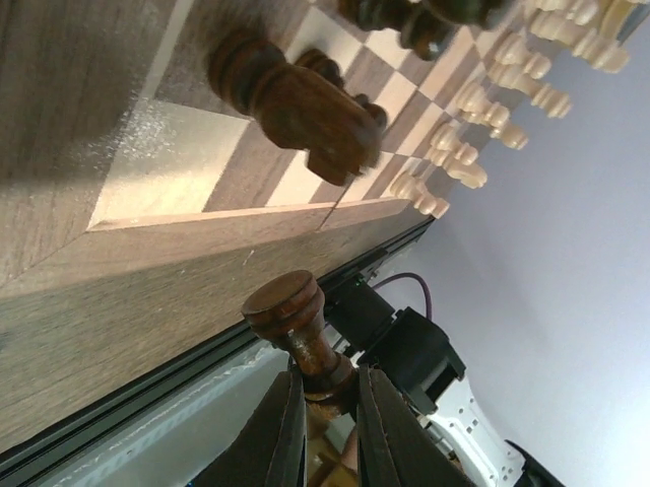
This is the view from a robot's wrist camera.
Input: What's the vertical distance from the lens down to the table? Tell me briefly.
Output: The camera is 9.2 cm above the table.
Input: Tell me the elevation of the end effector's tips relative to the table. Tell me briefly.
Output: The tool tip's height over the table is 8.9 cm.
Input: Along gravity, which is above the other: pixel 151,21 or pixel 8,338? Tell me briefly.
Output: The one that's higher is pixel 151,21.
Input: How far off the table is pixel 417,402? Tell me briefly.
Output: Pixel 417,402 is 14.2 cm above the table.
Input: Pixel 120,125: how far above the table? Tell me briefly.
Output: Pixel 120,125 is 2.8 cm above the table.
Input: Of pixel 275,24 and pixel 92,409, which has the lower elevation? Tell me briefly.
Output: The one that's lower is pixel 92,409.
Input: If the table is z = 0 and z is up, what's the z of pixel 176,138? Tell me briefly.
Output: Measured up from the table, pixel 176,138 is at 2.8 cm.
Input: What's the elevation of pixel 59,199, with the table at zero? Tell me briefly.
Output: Relative to the table, the height of pixel 59,199 is 2.8 cm.
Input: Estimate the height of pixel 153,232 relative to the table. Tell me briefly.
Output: Relative to the table, the height of pixel 153,232 is 2.7 cm.
